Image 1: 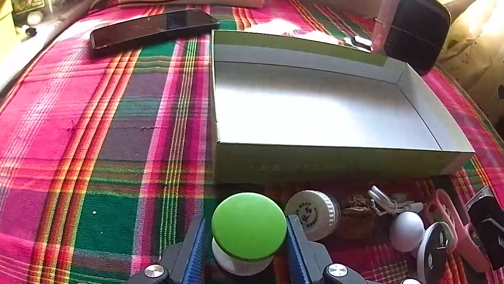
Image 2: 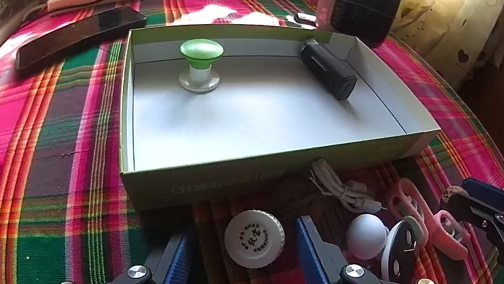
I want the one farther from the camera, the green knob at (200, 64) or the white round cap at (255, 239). The green knob
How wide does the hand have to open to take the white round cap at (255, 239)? 1.1 inches
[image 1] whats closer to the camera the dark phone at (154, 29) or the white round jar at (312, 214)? The white round jar
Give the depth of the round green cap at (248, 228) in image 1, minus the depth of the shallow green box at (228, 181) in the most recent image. -0.8 inches
